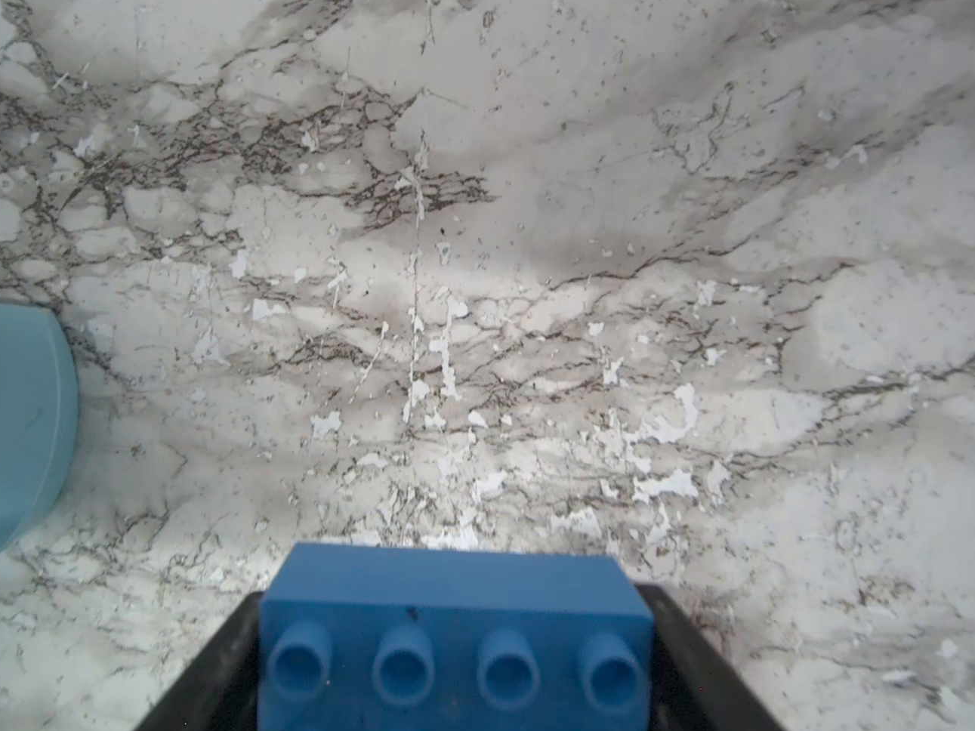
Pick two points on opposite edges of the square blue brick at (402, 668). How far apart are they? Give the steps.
Physical size ≈ 4.9 cm
Edge pixels: (261, 666), (648, 673)
Size in pixels = √((648 − 261)² + (673 − 666)²) = 387 px
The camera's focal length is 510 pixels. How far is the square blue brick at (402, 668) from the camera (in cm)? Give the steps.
Distance from the camera = focal length × physical size / size in pixels = 510 × 4.9 / 387 = 6.5 cm
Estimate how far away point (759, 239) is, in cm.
21.6
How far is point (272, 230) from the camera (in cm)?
24.6
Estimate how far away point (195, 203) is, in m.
0.251
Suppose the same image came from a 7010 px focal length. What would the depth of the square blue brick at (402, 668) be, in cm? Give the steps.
Distance from the camera = focal length × physical size / size in pixels = 7010 × 4.9 / 387 = 88.8 cm
